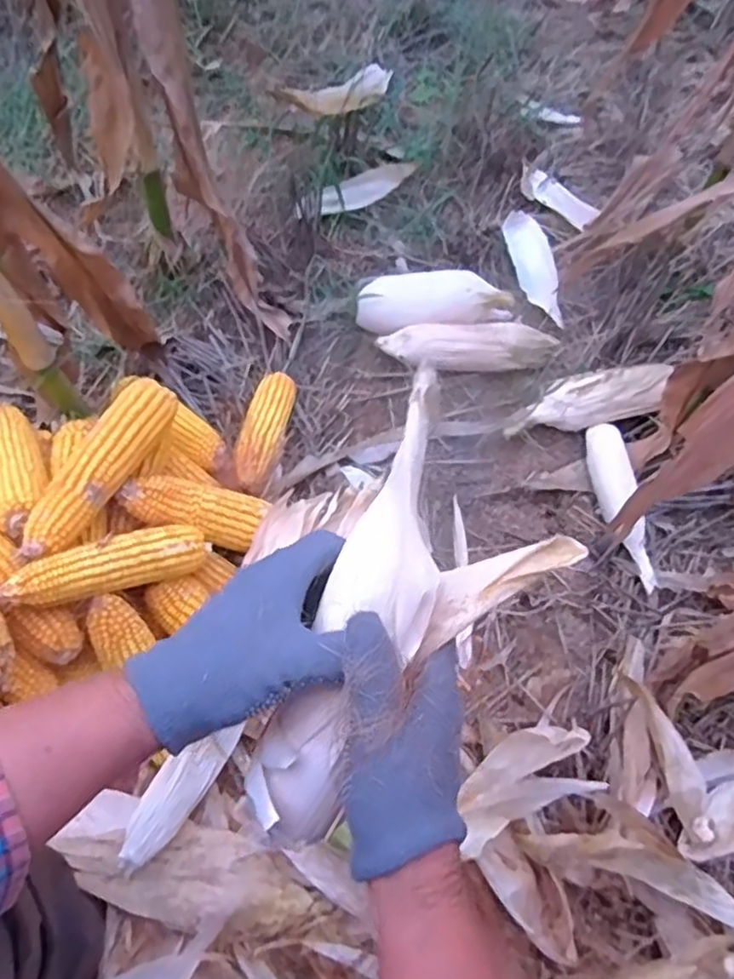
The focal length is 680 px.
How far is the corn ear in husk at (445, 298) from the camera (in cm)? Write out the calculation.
Edge pixels: (355, 317), (514, 297)
Physical size ≈ 24.1 cm
Size in pixels = sqrt((514 - 355)^2 + (317 - 297)^2) = 160 px
Depth = focal length * physical size / size in pixels = 680 * 24.1 / 160 = 102.4 cm
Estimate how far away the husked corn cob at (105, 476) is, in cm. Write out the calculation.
Edge pixels: (162, 386), (26, 559)
Physical size ≈ 22.5 cm
Size in pixels = sqrt((162 - 26)^2 + (559 - 386)^2) = 220 px
Depth = focal length * physical size / size in pixels = 680 * 22.5 / 220 = 69.5 cm
